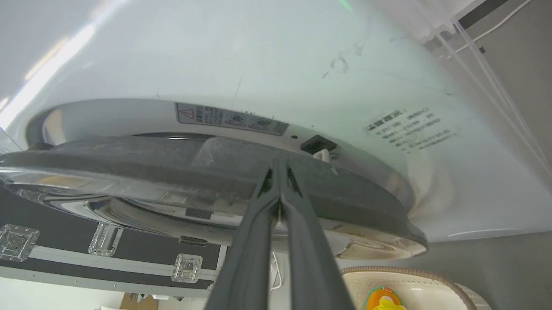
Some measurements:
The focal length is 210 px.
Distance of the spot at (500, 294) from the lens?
35.3 cm

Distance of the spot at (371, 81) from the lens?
8.6 cm

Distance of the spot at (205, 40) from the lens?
7.6 cm

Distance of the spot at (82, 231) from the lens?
89.7 cm

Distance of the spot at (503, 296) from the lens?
34.9 cm

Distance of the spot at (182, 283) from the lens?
102.5 cm

